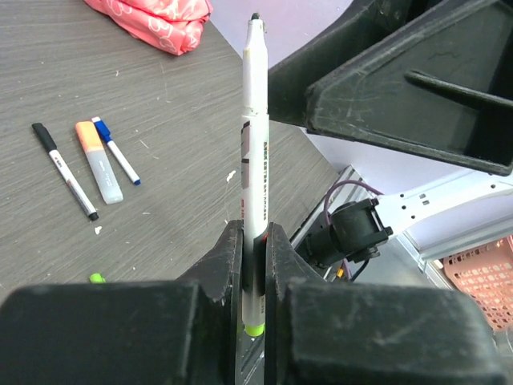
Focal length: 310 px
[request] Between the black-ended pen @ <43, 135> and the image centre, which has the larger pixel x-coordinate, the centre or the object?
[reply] the centre
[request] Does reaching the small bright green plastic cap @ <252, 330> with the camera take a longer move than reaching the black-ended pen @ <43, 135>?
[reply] no
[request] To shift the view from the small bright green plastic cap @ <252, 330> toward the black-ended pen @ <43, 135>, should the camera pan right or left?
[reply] left
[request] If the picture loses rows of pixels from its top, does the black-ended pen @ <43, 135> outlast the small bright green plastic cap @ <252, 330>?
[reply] no
